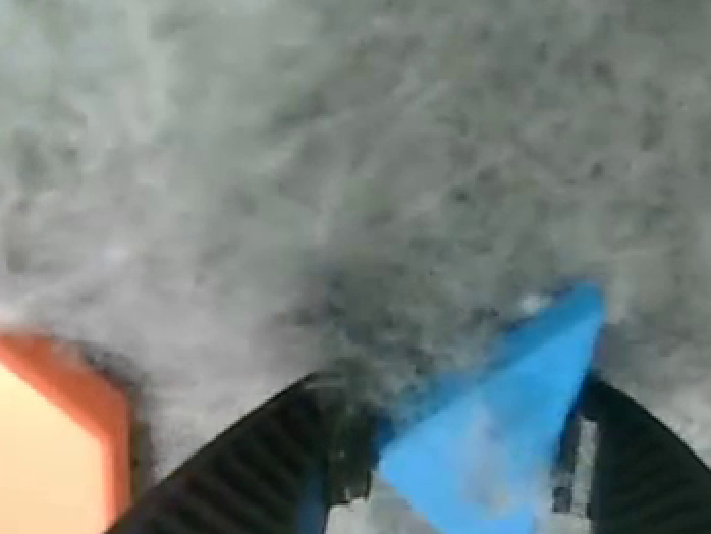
Prompt: distance camera the small blue triangle @ [485, 437]
[mm] A rough figure will do. Use a full sentence.
Response: Relative to the camera, the small blue triangle @ [485, 437] sits at a depth of 113 mm.

Prompt: From the camera, how far is pixel [569, 353] (mm)? A rough figure will do. Use a full sentence.
Response: The range from the camera to pixel [569, 353] is 108 mm.

Prompt: Camera distance of pixel [259, 9] (mm)? A rough figure will do. Use a full sentence.
Response: In camera coordinates, pixel [259, 9] has a depth of 93 mm.

Prompt: please estimate depth for pixel [72, 510]
[mm] A rough figure will do. Use a full sentence.
Response: Pixel [72, 510] lies at roughly 123 mm from the camera.

Prompt: What is the distance between pixel [569, 353] and pixel [259, 9], measured point to point (mm)? A rough figure will do. Use a full sentence.
Response: Going straight from pixel [569, 353] to pixel [259, 9] covers 52 mm.

